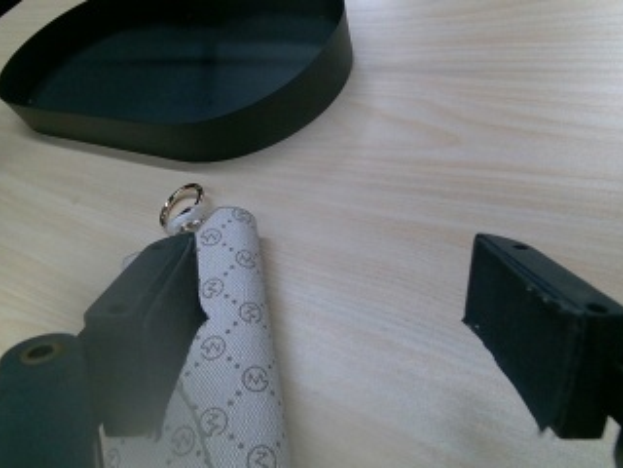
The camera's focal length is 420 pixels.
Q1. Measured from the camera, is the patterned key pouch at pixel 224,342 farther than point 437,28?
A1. No

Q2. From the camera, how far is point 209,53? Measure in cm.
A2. 31.1 centimetres

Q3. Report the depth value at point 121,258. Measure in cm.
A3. 21.6 centimetres

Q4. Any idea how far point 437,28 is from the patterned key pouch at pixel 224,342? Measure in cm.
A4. 22.6 centimetres

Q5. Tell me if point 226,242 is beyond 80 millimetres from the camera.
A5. Yes

